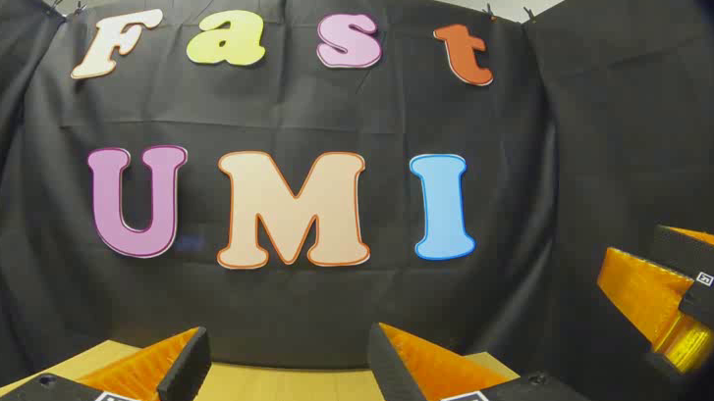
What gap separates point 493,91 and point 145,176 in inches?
41.02

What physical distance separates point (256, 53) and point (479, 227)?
31.52 inches

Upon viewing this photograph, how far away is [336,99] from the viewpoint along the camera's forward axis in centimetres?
75.8

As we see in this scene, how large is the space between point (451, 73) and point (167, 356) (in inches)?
38.59

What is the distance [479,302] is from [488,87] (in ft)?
2.344

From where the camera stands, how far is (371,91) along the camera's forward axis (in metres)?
0.783

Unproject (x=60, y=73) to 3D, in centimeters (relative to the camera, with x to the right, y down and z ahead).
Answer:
(-89.6, -46.8, 56.9)

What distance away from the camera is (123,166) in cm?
61.4

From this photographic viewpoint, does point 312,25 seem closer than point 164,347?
No

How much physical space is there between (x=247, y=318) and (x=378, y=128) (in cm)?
61.7

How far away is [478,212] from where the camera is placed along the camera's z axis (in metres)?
0.821

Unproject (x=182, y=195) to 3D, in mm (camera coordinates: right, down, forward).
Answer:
(-403, -12, 648)

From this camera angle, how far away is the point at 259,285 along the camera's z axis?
674mm

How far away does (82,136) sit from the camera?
59.3cm

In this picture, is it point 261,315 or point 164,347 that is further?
point 261,315

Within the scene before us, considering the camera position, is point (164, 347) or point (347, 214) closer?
point (164, 347)

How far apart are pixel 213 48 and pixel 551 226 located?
43.74 inches

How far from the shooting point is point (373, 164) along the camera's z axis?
0.765 m

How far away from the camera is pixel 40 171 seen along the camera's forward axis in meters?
0.550

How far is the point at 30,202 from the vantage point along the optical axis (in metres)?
0.540

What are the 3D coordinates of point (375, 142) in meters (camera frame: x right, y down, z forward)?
(0.050, -0.162, 0.771)
